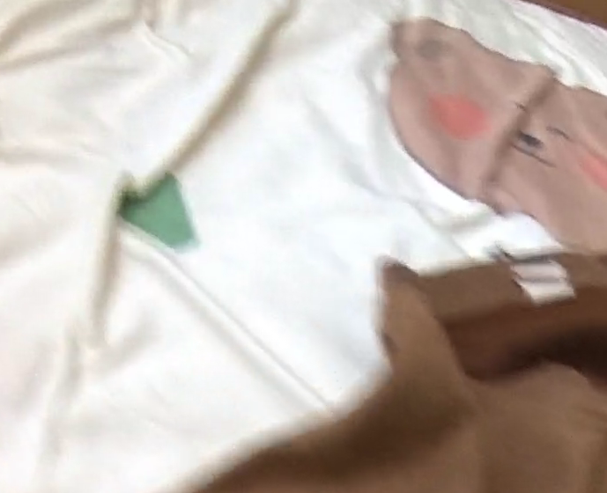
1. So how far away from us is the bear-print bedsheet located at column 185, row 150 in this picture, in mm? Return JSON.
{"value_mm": 332}
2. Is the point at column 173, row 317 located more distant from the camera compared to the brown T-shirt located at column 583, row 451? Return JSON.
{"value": true}
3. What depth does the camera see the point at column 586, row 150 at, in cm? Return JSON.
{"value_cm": 40.5}
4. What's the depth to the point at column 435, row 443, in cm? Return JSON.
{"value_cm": 21.2}
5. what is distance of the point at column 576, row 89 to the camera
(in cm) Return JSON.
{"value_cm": 45.5}
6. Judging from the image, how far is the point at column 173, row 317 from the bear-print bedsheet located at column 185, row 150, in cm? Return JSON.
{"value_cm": 10.2}
